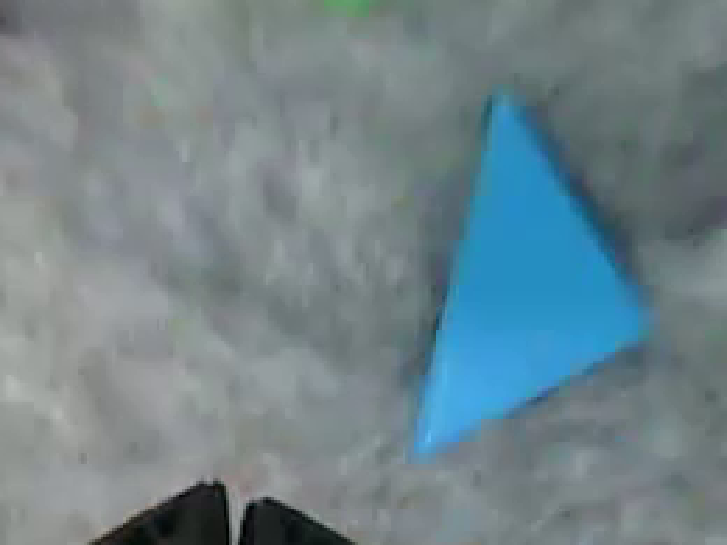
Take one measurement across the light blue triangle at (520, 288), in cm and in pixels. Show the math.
Real size ≈ 2.4 cm
Edge pixels: (451, 272), (647, 318)
Size in pixels = sqrt((647 - 451)^2 + (318 - 272)^2) = 201 px
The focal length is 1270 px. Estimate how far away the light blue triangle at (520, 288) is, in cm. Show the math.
Distance from the camera = focal length * real size / size in pixels = 1270 * 2.4 / 201 = 15.2 cm
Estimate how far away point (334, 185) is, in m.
0.156
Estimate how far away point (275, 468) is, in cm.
17.3
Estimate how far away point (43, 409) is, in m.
0.170
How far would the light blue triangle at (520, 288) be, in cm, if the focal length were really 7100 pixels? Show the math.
Distance from the camera = focal length * real size / size in pixels = 7100 * 2.4 / 201 = 84.8 cm
